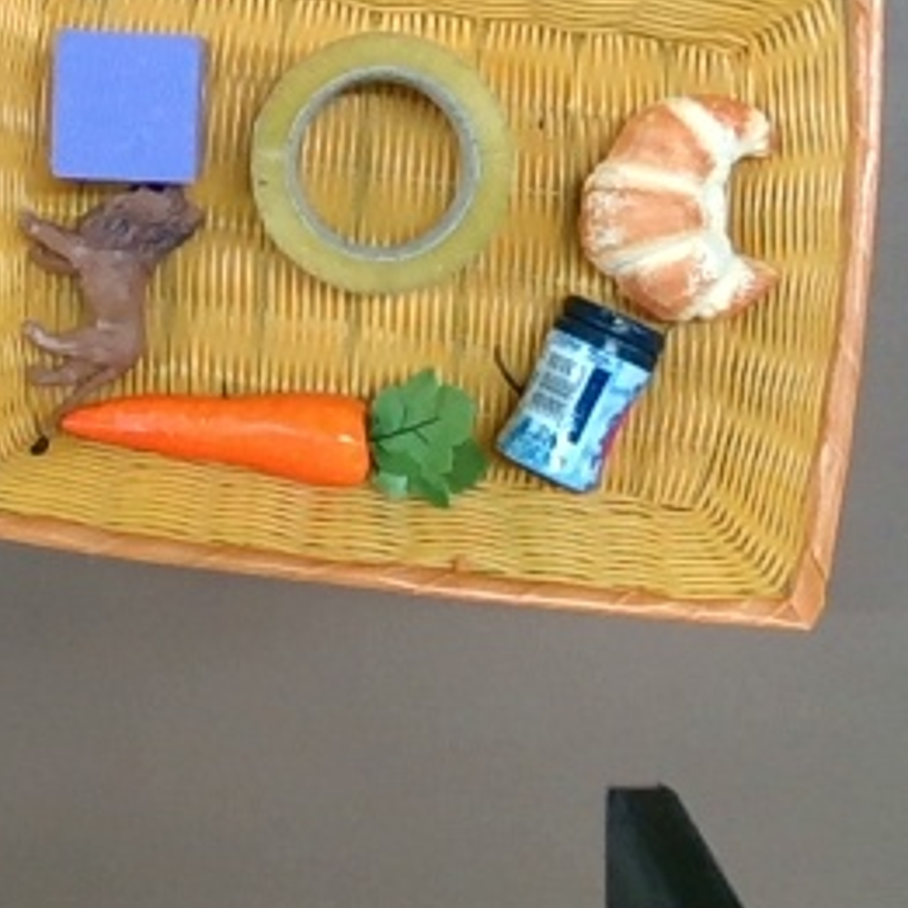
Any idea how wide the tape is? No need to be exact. 11 centimeters.
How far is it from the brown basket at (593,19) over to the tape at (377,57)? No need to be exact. 10 centimeters.
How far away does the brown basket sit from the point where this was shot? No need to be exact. 59 centimeters.
